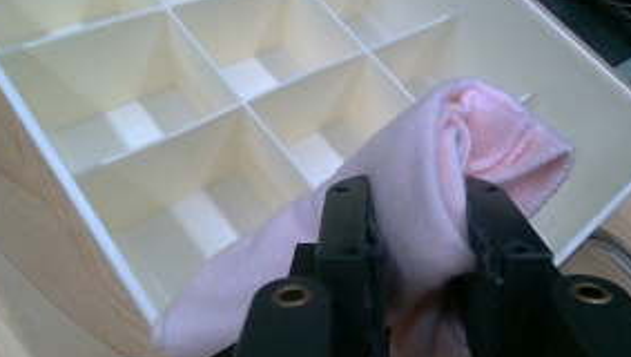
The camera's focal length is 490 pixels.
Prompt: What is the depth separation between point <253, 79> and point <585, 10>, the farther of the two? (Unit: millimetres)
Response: about 1188 millimetres

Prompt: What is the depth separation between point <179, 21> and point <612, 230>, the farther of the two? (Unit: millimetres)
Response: about 43 millimetres

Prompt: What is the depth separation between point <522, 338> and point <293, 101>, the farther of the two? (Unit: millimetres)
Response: about 138 millimetres

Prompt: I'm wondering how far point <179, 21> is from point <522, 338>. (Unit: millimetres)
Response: about 181 millimetres

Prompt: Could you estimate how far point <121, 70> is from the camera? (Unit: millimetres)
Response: about 216 millimetres

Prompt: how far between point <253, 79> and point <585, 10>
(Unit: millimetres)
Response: about 1556 millimetres

